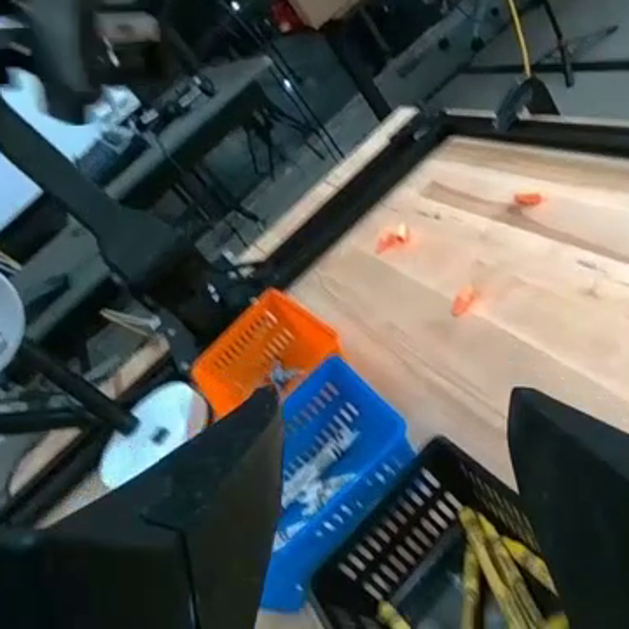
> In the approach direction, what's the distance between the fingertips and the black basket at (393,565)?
Close to 0.156 meters.
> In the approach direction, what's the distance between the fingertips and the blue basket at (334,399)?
Close to 0.286 meters.
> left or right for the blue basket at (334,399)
Easy: left.
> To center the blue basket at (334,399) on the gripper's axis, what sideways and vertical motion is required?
To center the blue basket at (334,399) on the tool axis, the gripper moves 0.024 meters to the left and 0.157 meters down.
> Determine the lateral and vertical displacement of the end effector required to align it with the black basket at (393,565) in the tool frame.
It's 0.013 meters to the right and 0.192 meters down in the gripper's frame.
